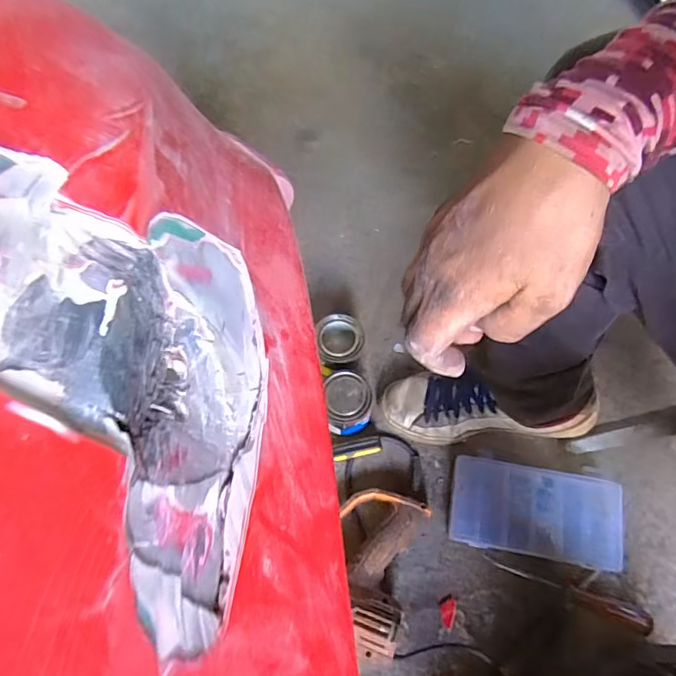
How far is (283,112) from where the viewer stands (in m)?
1.029

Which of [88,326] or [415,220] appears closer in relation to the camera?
[88,326]

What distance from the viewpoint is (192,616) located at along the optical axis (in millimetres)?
127

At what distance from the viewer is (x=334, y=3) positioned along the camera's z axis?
1486 mm

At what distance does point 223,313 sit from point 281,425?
0.164 ft

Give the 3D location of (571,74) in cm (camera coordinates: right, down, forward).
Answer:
(10.7, -12.1, 22.5)

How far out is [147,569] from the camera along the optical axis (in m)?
0.120

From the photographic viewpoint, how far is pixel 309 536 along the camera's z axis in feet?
0.592

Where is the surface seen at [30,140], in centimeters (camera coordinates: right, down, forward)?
(-10.6, -6.8, 16.9)

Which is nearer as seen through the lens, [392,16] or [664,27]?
[664,27]

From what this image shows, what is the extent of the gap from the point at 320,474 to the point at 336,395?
0.456 metres

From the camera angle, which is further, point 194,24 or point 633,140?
point 194,24

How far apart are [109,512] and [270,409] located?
0.082 m

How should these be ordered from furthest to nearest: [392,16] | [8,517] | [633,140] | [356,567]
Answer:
[392,16] > [356,567] > [633,140] > [8,517]

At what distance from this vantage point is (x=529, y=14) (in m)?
1.169

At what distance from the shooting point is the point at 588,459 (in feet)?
2.250

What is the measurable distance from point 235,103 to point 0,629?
1.079 meters

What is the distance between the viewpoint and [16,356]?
0.420 feet

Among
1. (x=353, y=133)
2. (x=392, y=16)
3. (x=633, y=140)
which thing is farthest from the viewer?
(x=392, y=16)

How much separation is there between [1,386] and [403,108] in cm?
99.0

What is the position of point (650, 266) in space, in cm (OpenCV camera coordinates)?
(20.2, -4.7, 31.9)

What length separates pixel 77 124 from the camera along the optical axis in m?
0.186

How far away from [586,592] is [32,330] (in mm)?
703
